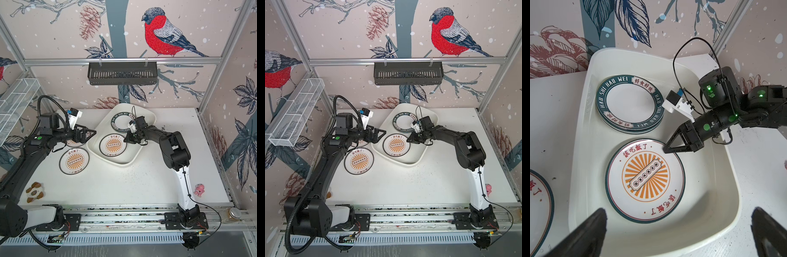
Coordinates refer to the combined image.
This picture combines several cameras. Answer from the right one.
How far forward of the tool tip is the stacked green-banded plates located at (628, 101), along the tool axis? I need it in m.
0.355 metres
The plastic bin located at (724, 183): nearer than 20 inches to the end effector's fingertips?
Yes
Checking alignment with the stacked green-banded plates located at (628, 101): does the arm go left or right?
Left
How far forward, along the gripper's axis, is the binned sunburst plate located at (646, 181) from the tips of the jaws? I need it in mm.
199 millimetres
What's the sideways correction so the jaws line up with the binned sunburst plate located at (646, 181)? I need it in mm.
73 millimetres left
